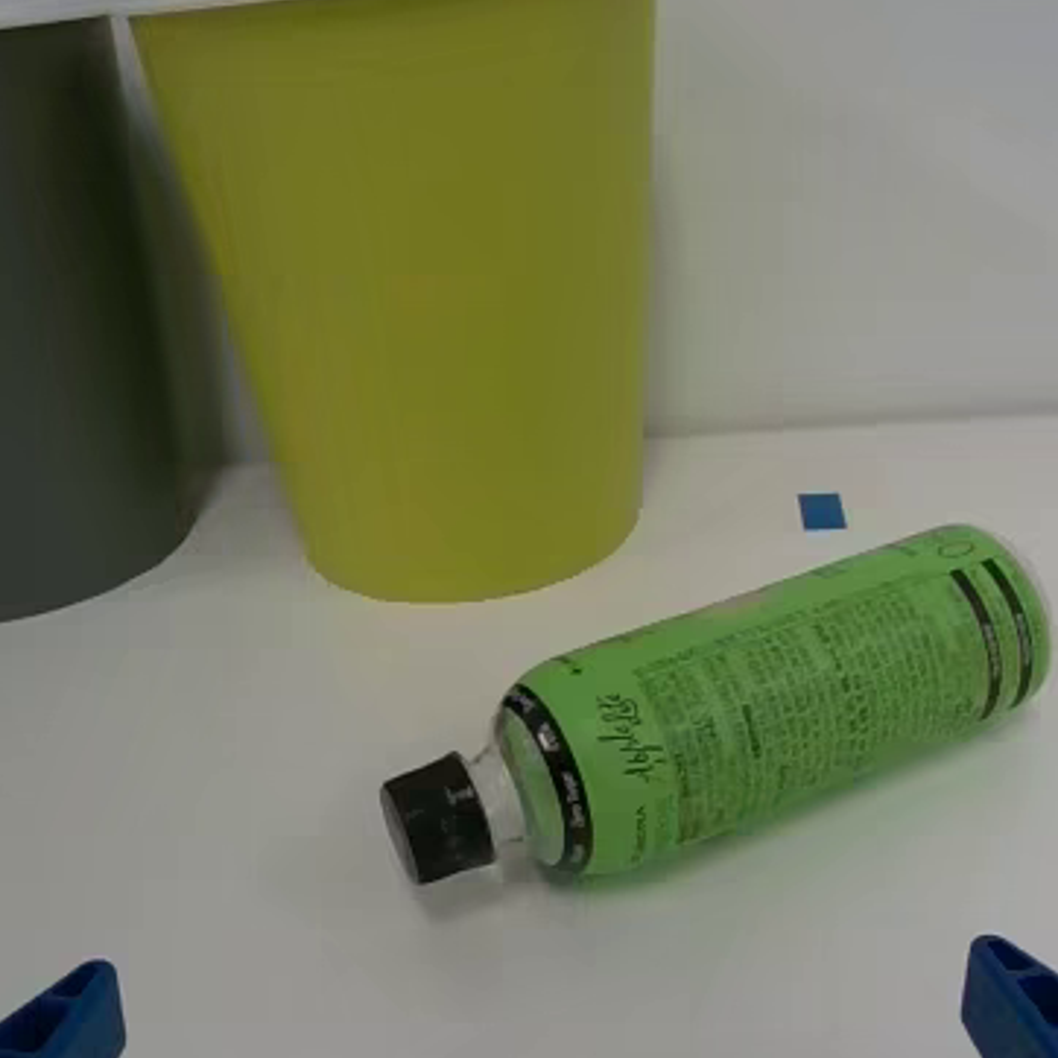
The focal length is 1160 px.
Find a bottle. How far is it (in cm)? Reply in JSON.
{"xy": [653, 743], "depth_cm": 30.2}
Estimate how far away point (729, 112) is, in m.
0.54
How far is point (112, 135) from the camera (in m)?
0.46
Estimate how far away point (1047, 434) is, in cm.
57.7
